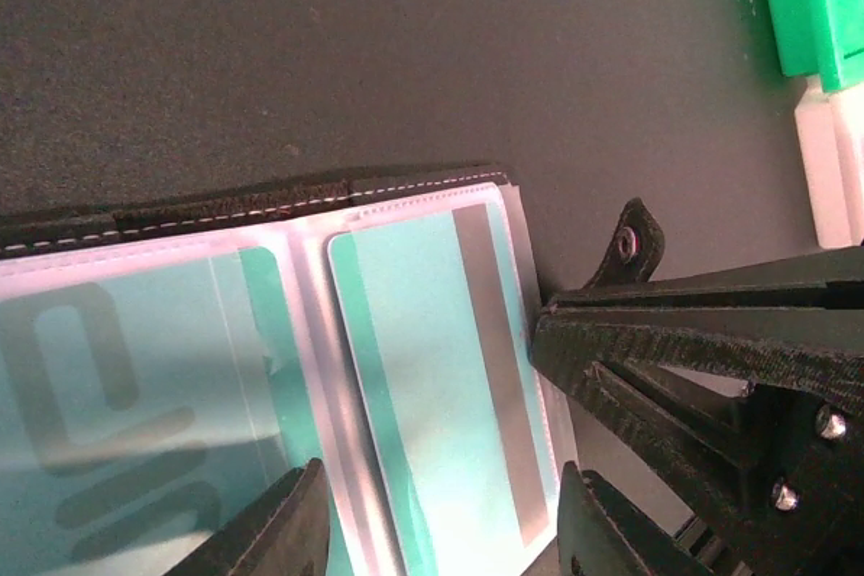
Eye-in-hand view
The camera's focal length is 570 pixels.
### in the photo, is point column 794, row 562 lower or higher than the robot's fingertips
Lower.

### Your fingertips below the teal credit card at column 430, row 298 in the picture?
Yes.

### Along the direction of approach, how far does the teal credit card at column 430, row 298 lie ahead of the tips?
3.7 cm.

